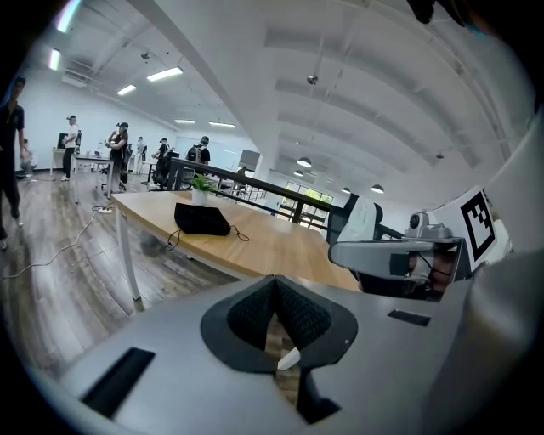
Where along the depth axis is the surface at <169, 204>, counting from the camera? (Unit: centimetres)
58.6
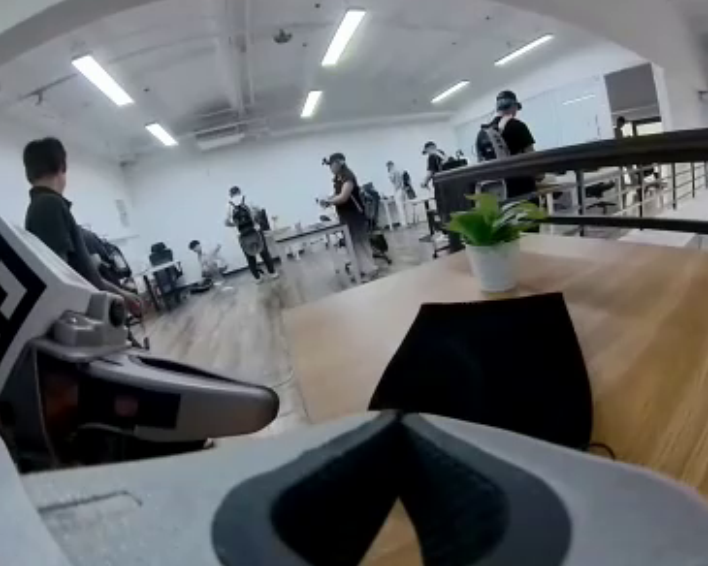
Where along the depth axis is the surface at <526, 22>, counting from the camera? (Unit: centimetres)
300.2
